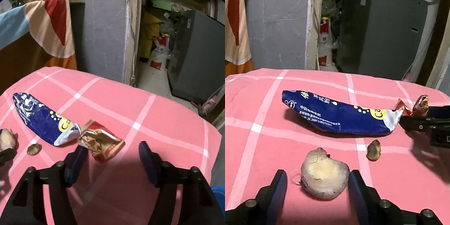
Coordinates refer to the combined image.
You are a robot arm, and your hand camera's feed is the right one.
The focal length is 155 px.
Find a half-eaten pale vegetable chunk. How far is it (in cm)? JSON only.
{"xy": [325, 180], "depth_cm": 10.6}
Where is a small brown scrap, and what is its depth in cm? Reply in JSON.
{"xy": [373, 150], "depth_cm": 14.6}
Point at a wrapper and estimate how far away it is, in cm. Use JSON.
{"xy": [420, 104], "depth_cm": 15.6}
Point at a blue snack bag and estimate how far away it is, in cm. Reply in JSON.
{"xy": [338, 115], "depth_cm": 16.2}
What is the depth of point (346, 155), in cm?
14.4
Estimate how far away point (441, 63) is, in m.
0.582
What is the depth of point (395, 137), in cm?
16.7
